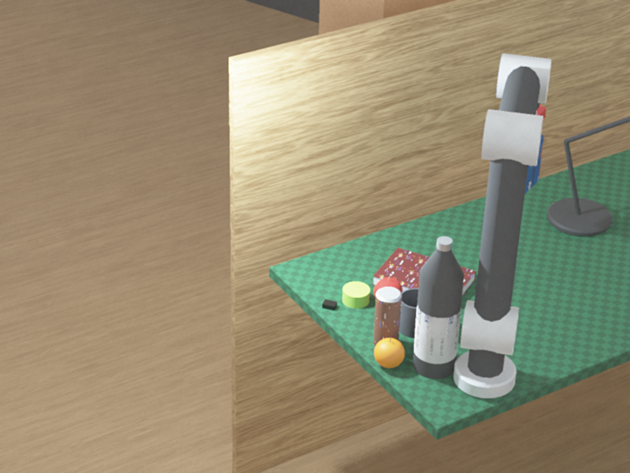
camera-to-can at (x=387, y=314) distance ... 313 centimetres
closest between the spot at (x=264, y=94) and the spot at (x=367, y=377) ... the spot at (x=264, y=94)
lens-to-cap at (x=356, y=295) distance ... 331 centimetres
depth reading for the spot at (x=125, y=112) ... 560 centimetres
